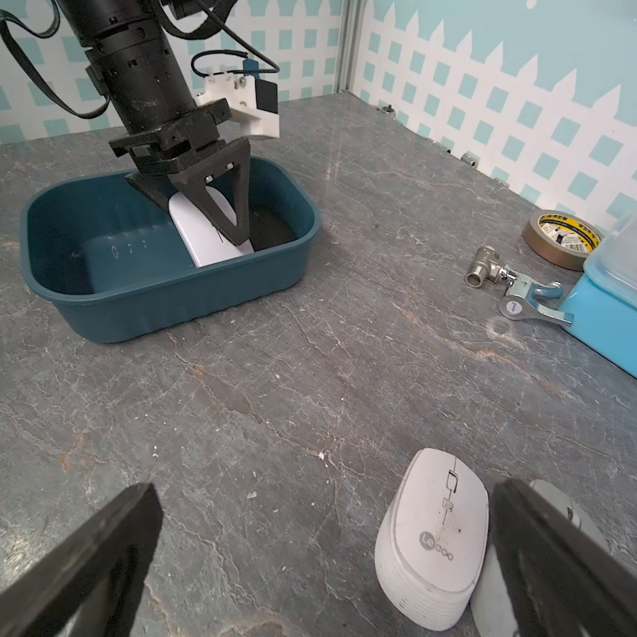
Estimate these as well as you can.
Side of the white Lecoo mouse at (433, 532) with respect to the end effector: left or right?
A: right B: left
A
Side of the dark teal storage box at (108, 261) with respect to the end effector: left or right?
A: left B: right
A
Along the gripper's axis, how far is the white Lecoo mouse at (433, 532) ahead of the jaws?
A: 7.4 cm B: 15.5 cm
A
What vertical jog, in the end effector's frame, puts the fingertips in line with the white Lecoo mouse at (433, 532)?
A: 12.1 cm up B: 12.1 cm down
B
